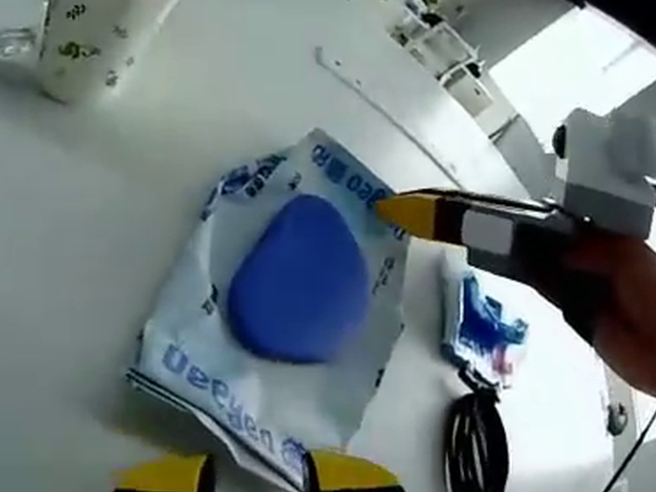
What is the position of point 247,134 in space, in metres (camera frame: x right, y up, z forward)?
(-0.049, 0.072, 0.228)

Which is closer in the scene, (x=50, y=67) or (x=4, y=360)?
(x=4, y=360)

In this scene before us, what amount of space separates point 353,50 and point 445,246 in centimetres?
34.6

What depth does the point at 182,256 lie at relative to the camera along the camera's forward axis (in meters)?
0.148

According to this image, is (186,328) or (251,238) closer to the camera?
(186,328)

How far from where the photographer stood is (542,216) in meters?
0.185

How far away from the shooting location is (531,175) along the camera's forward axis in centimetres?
146.1

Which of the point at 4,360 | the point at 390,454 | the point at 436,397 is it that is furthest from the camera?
the point at 436,397

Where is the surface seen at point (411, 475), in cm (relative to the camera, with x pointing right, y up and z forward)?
(5.5, -13.1, 18.7)

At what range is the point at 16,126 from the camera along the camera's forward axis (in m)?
0.121

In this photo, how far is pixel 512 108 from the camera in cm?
336.8

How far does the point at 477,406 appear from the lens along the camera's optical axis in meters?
0.244

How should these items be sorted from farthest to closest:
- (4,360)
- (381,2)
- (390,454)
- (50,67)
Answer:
(381,2) > (390,454) > (50,67) > (4,360)

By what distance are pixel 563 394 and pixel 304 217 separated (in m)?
0.604

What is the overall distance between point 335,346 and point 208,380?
0.074 m

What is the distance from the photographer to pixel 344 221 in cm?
23.2

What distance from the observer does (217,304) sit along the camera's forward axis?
0.148m

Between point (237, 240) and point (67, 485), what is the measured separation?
12.9cm

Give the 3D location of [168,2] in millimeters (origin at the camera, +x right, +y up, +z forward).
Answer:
(-61, 107, 124)

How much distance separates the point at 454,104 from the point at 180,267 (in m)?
0.962

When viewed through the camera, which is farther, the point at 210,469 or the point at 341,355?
the point at 341,355

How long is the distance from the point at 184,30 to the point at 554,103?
3826 mm

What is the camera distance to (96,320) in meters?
0.114
